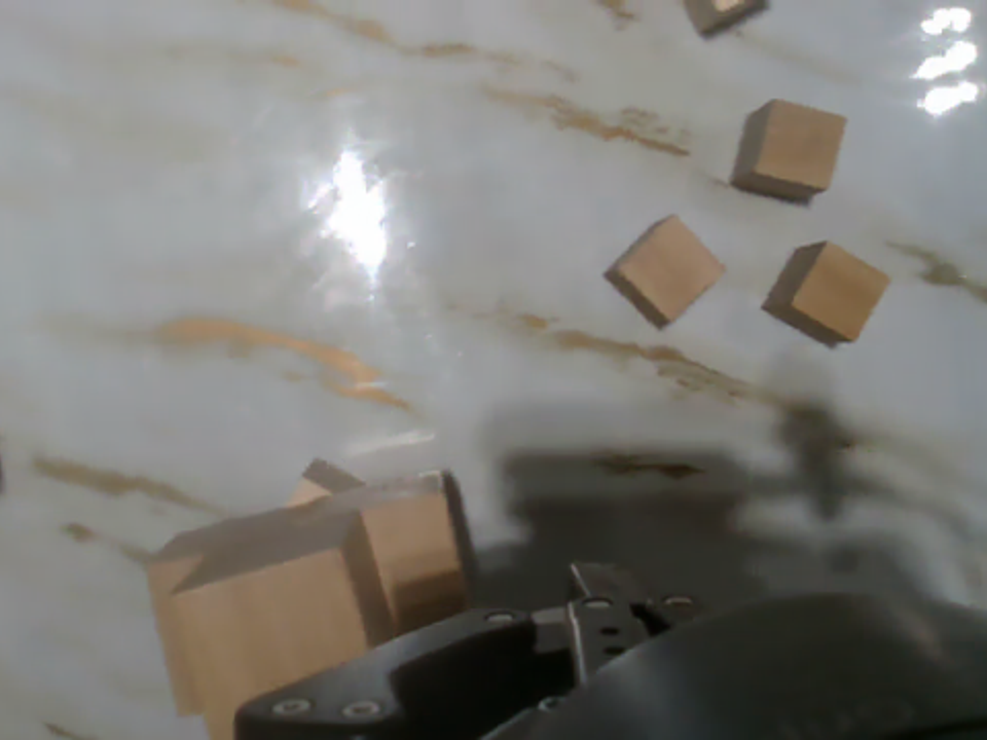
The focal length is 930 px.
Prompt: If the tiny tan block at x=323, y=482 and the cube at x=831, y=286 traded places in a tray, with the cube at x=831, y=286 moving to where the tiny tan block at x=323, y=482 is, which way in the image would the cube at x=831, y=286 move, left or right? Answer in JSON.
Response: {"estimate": "left"}

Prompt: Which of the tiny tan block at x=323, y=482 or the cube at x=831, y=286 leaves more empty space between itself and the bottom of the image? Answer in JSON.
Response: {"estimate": "the cube"}

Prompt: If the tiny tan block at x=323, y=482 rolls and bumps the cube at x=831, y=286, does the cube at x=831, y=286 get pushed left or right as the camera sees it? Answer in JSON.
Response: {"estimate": "right"}

